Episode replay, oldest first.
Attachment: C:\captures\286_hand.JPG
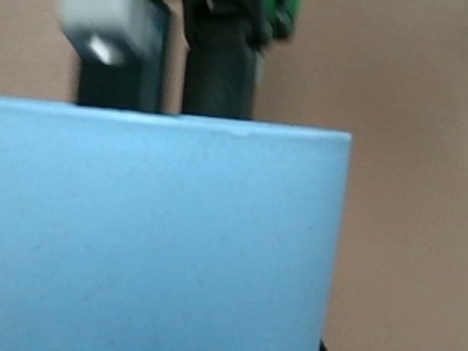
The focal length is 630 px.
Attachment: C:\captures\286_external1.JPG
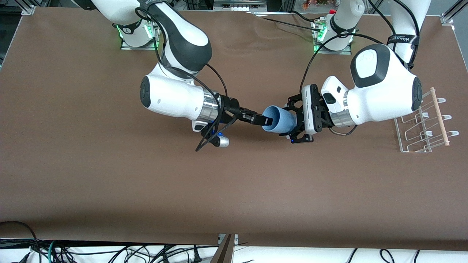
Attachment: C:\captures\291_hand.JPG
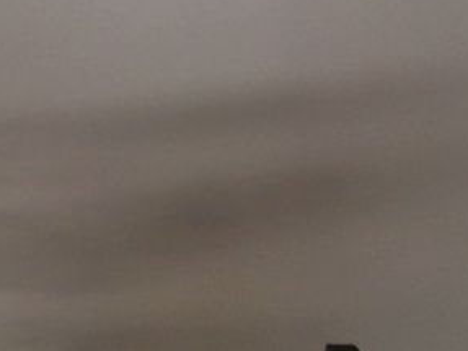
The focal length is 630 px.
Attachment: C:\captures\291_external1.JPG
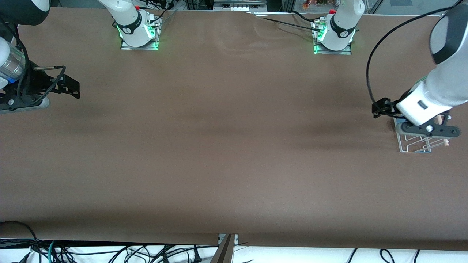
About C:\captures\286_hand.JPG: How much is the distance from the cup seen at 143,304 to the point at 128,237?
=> Around 0.5 inches, point to point.
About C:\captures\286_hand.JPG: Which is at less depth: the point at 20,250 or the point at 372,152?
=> The point at 20,250, by the look of it.
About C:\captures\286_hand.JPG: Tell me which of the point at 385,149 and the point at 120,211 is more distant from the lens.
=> My answer is the point at 385,149.
